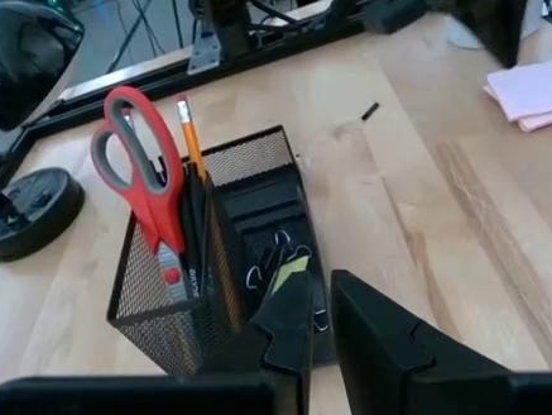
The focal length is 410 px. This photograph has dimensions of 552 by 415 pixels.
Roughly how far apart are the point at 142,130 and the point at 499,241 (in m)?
0.462

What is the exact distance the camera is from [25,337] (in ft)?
1.150

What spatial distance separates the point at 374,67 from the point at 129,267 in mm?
385

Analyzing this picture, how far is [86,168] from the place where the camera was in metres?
0.534

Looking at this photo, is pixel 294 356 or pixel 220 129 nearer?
pixel 294 356

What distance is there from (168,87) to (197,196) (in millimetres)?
419

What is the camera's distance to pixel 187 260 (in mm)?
235

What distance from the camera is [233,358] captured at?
0.061 meters

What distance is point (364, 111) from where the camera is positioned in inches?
16.97

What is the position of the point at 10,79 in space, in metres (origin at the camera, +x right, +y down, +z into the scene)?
(-0.230, -0.111, 0.354)

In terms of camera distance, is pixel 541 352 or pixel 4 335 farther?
pixel 4 335

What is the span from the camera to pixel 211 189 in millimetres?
263

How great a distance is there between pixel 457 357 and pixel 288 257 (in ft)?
0.753

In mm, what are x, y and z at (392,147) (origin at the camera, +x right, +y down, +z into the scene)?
(107, -55, 378)

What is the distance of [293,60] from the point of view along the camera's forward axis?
57.0 centimetres

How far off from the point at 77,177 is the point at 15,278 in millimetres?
157

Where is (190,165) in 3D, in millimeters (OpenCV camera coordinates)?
(-52, -25, 248)

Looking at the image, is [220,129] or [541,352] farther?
[220,129]

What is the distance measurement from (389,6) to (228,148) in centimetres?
17.6

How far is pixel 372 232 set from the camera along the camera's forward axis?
1.038ft

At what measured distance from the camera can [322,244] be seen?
322 mm

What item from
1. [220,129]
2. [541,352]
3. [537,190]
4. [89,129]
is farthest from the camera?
[89,129]

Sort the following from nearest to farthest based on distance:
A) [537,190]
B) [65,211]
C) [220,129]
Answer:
1. [537,190]
2. [65,211]
3. [220,129]
